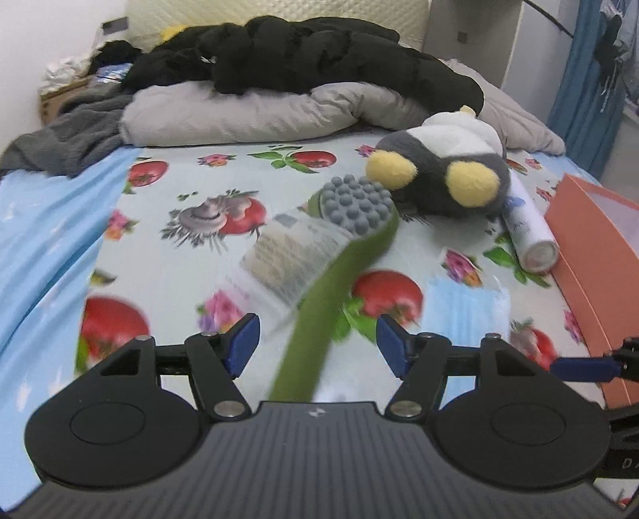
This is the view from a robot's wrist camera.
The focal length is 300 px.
Query: Which one's nearer, the surface at (115, 107) or the surface at (395, 259)? Reply in plain English.
Result: The surface at (395, 259), I think.
Query: Depth ordering question: the surface at (417, 85) in front of the surface at (467, 48) relative to the camera? Yes or no?
Result: Yes
Query: Check whether the distance from the camera to the surface at (334, 153) is below 75cm. Yes or no?
Result: Yes
Query: Along the viewing direction, how far away is the surface at (541, 211) (cm)? Reply in plain English.
Result: Close to 44.2cm.
